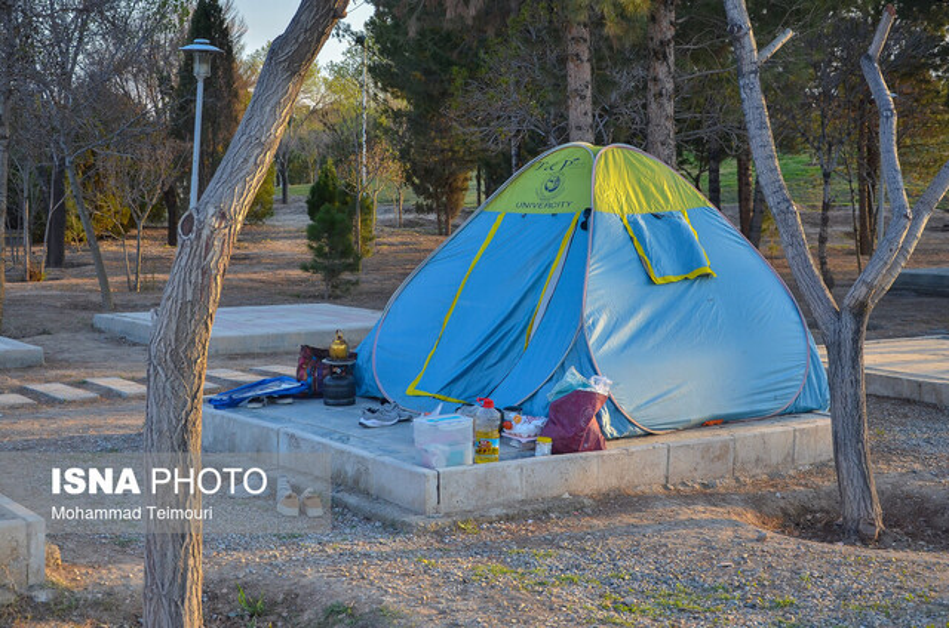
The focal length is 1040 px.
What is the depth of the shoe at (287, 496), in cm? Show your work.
Edges: (285, 476), (285, 516)
Real span parallel to the image plane: about 22.2 cm
Apparent span = 516 - 476 = 40 px
Distance = focal length * real span / apparent span = 1040 * 22.2 / 40 = 577.2 cm
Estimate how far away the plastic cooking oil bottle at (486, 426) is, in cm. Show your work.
Edges: (486, 397), (486, 463)
Real span parallel to the image plane: about 37.8 cm
Apparent span = 463 - 397 = 66 px
Distance = focal length * real span / apparent span = 1040 * 37.8 / 66 = 595.6 cm
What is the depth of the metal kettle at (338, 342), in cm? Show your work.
Edges: (339, 329), (339, 360)
Real span parallel to the image plane: about 22.5 cm
Apparent span = 360 - 329 = 31 px
Distance = focal length * real span / apparent span = 1040 * 22.5 / 31 = 754.8 cm
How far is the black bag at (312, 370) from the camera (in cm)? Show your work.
Edges: (318, 347), (309, 394)
Real span parallel to the image plane: about 35.7 cm
Apparent span = sqrt((318 - 309)^2 + (394 - 347)^2) = 48 px
Distance = focal length * real span / apparent span = 1040 * 35.7 / 48 = 773.5 cm
